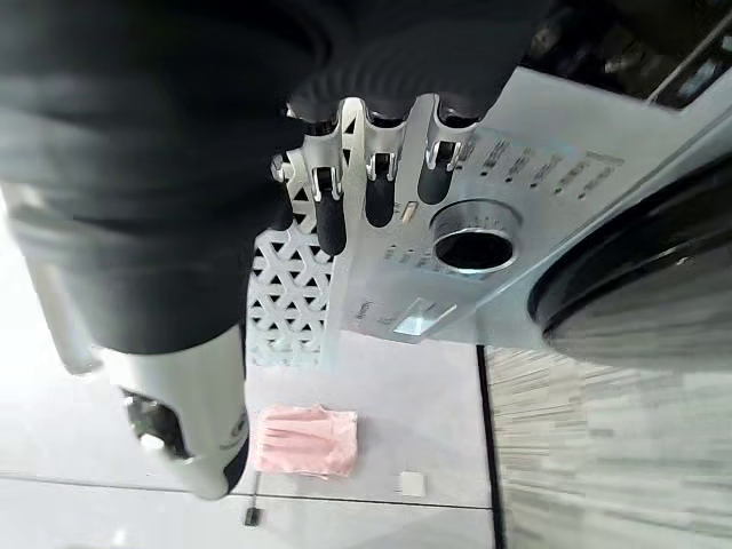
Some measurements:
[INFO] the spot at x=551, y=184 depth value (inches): 8.2
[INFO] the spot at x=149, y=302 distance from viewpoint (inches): 2.5
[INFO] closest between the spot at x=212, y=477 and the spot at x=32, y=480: spot at x=212, y=477
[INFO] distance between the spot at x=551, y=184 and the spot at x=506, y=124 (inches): 2.1
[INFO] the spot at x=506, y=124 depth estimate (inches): 7.0
